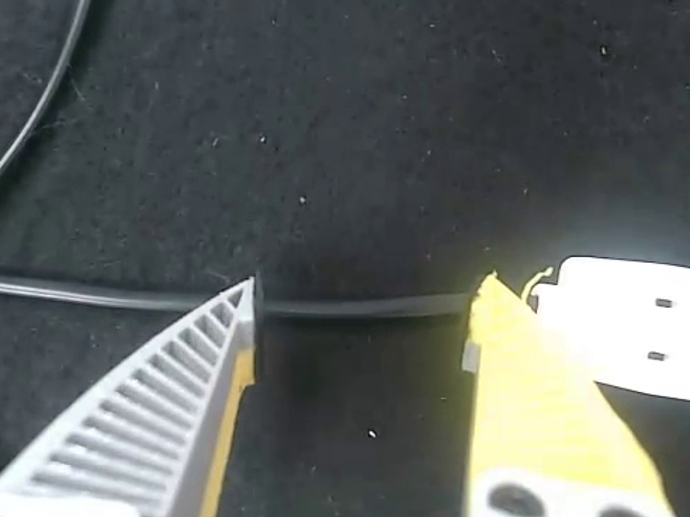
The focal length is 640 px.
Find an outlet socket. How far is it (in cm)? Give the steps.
Pixel: (671, 330)
Opposite edges: (644, 393), (663, 264)
Size in pixels = √((663 - 644)² + (393 - 264)²) = 130 px
Actual size ≈ 2.9 cm
Depth = focal length · actual size / size in pixels = 640 · 2.9 / 130 = 14.3 cm
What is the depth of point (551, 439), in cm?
9.1
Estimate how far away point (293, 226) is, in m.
0.151
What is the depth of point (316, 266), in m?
0.151
